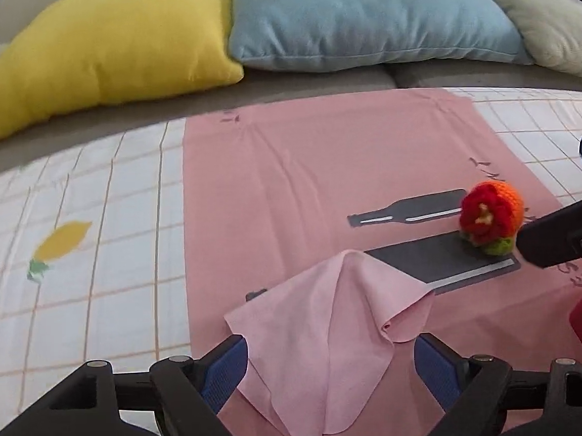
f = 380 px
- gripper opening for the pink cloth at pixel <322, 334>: 3.1 inches
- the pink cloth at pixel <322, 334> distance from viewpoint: 7.7 inches
